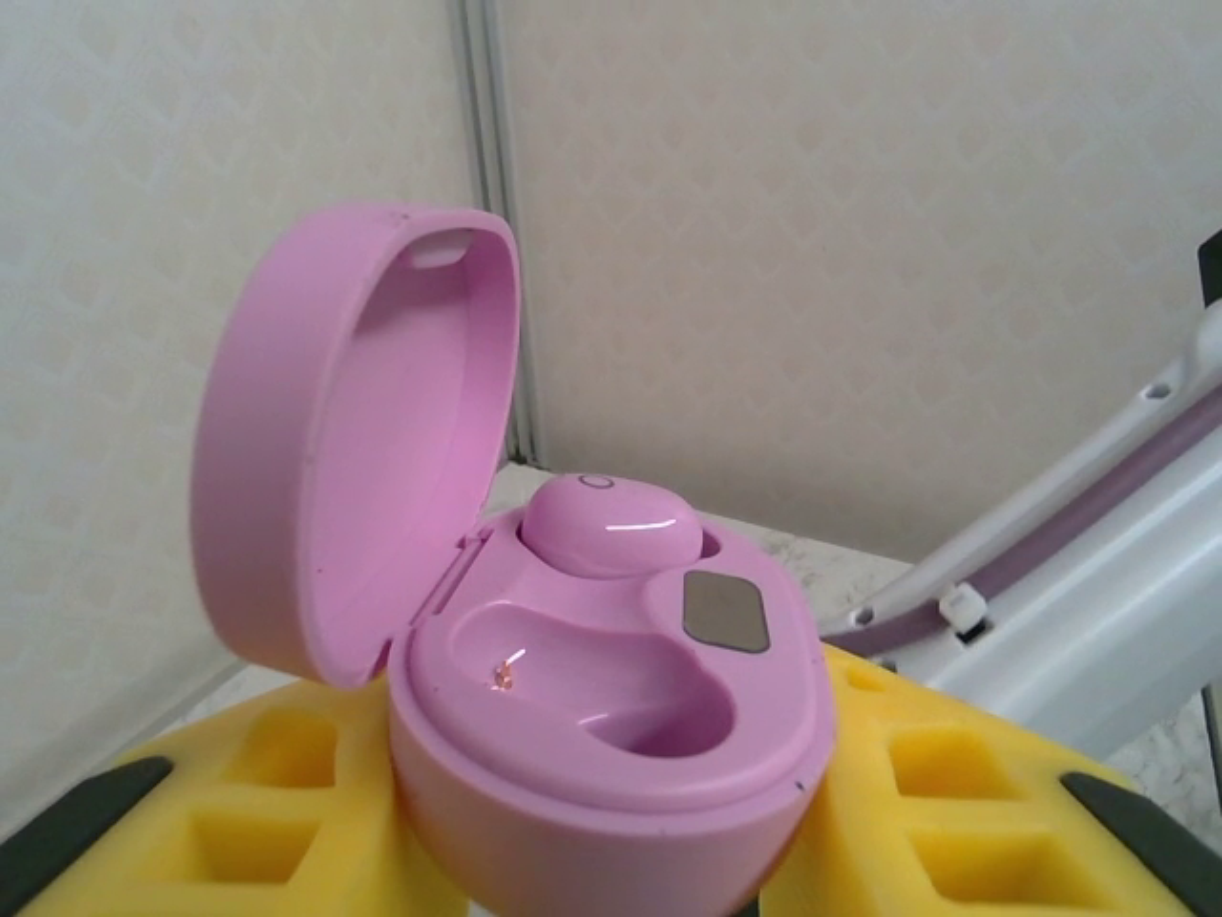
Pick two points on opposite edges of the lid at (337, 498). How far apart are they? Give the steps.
Physical size: about 3.5 cm
Edge pixels: (302, 675), (395, 207)
Size in pixels = sqrt((395 - 302)^2 + (675 - 207)^2) = 477 px
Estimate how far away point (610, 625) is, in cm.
7.1
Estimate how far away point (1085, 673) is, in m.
0.16
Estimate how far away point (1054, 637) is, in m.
0.16
